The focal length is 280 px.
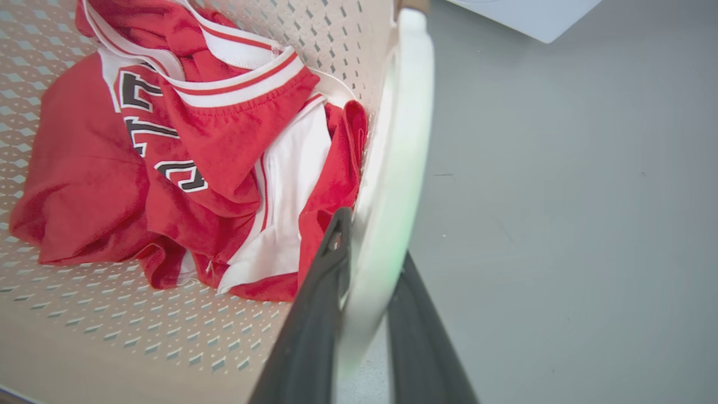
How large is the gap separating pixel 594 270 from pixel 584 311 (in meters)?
0.041

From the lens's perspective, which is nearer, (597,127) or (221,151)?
(221,151)

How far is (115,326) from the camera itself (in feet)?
0.508

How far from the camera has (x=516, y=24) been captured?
272mm

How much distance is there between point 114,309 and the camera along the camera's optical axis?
167 millimetres

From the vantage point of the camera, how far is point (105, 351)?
5.51 inches

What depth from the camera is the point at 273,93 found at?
204mm

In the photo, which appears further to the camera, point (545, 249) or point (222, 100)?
point (545, 249)

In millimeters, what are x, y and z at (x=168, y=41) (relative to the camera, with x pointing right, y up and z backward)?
(-147, 123, -213)

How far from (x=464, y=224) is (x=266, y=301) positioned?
7.41 inches

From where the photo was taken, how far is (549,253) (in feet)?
0.851

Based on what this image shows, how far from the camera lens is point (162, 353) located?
146 millimetres

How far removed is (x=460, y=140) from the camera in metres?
0.271

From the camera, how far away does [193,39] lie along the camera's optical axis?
212mm

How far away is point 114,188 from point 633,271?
0.449 meters

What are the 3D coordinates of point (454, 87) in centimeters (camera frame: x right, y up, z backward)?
(9.7, 11.0, -27.3)

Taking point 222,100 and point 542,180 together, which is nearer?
point 222,100

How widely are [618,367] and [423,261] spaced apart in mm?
206

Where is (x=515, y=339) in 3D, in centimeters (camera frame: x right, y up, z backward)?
(14.7, -13.1, -25.1)

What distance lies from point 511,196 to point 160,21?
1.114 ft

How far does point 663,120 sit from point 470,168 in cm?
20.2
